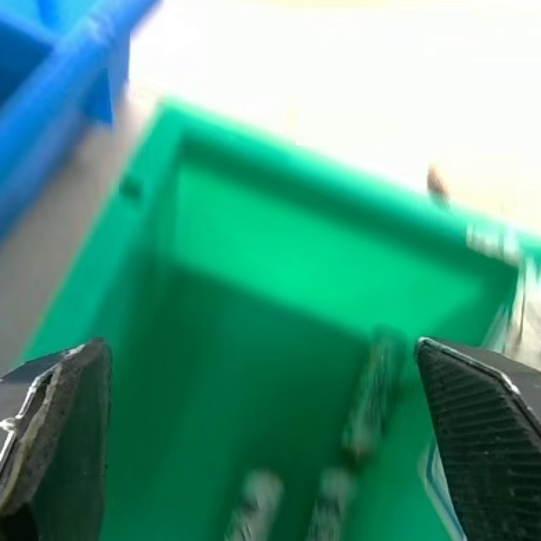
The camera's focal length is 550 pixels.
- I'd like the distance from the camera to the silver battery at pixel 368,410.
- In camera coordinates, the silver battery at pixel 368,410 has a depth of 197 millimeters.
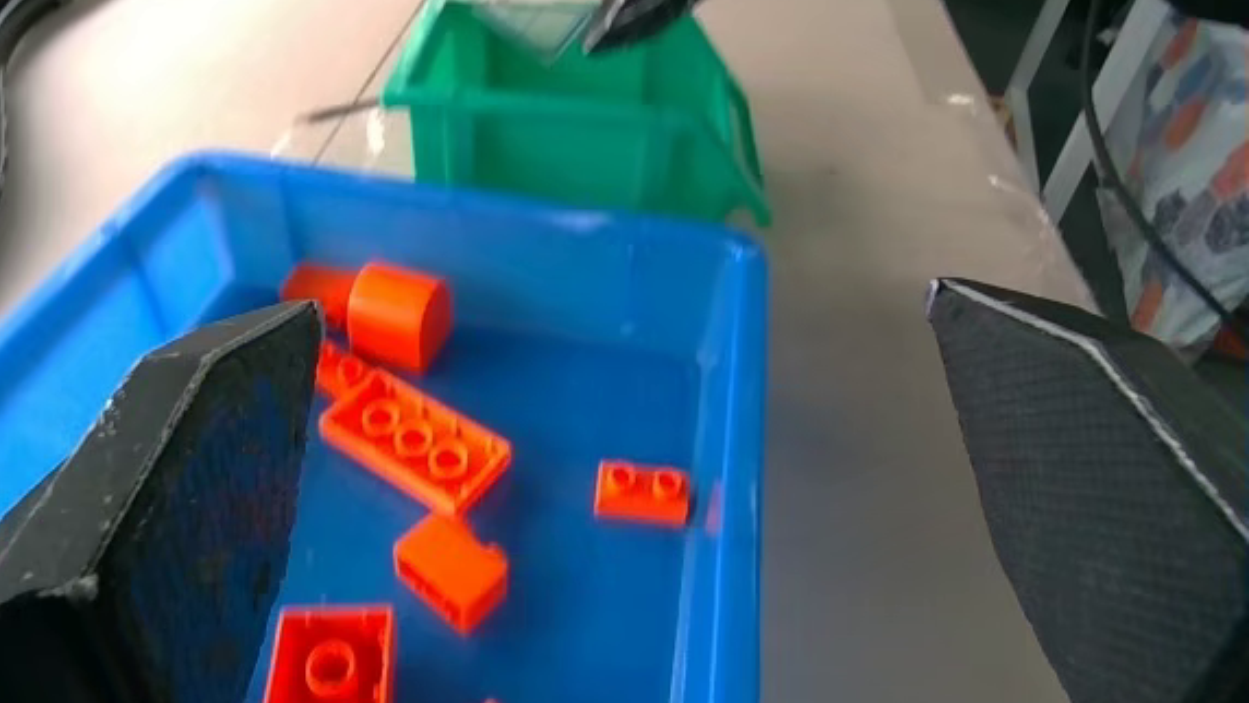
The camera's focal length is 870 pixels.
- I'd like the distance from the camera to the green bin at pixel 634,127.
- In camera coordinates, the green bin at pixel 634,127 has a depth of 342 millimeters.
